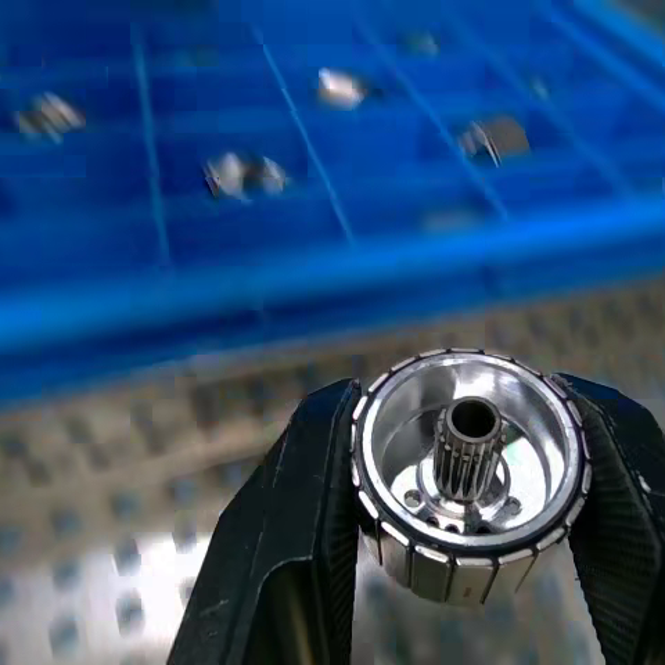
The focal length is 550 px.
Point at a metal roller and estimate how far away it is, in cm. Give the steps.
Location: (468, 473)
Edges: (472, 349), (472, 603)
Span in the image = 603 − 349 = 254 px
True span ≈ 3.7 cm
Depth = focal length × true span ÷ span in the image = 550 × 3.7 ÷ 254 = 8.0 cm
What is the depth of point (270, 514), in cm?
6.4
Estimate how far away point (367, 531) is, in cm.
7.7
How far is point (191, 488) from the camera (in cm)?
14.8
